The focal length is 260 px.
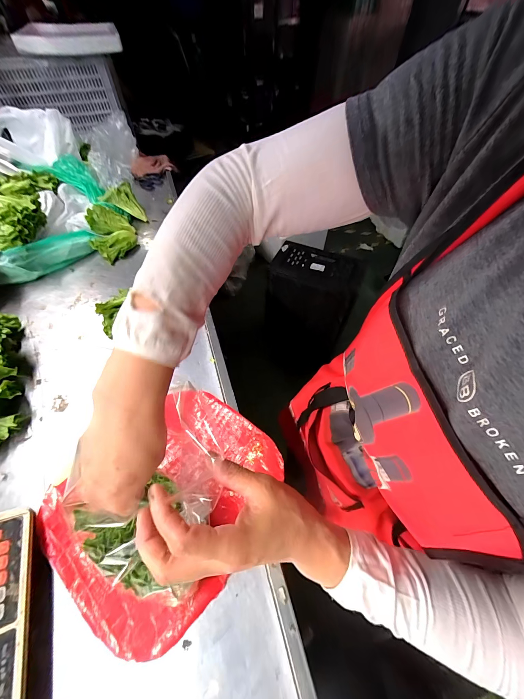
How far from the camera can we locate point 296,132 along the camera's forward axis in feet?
0.72

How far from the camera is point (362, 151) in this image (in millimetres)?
183

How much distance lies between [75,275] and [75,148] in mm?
676

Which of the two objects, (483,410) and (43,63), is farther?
(43,63)

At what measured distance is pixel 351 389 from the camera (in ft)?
0.87

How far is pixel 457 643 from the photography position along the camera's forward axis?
0.20 metres

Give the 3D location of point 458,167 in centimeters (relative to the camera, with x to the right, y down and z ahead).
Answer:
(12.7, -11.8, 17.0)

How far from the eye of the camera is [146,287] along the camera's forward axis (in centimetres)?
20.4

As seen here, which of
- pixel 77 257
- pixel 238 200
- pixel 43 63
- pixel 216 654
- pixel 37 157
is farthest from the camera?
pixel 43 63

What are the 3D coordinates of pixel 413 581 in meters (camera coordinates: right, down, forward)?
(0.127, 0.194, 0.219)

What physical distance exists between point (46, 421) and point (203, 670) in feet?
1.58

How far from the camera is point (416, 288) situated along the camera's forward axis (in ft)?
0.69

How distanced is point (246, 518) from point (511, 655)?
0.23 m

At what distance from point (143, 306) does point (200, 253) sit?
6.3 cm

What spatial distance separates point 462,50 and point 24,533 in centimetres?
68.1

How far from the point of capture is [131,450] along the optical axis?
0.684 feet

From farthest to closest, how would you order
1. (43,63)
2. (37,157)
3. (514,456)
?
(43,63), (37,157), (514,456)

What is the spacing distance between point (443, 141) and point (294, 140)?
11.1 centimetres

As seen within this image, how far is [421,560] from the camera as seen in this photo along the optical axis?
0.793 feet

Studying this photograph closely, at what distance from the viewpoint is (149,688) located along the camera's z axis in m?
0.33

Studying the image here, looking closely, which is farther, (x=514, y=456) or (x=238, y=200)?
(x=238, y=200)

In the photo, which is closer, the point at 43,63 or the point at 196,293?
the point at 196,293

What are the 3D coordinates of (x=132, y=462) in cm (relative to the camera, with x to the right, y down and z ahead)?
(-10.4, 9.0, 21.1)
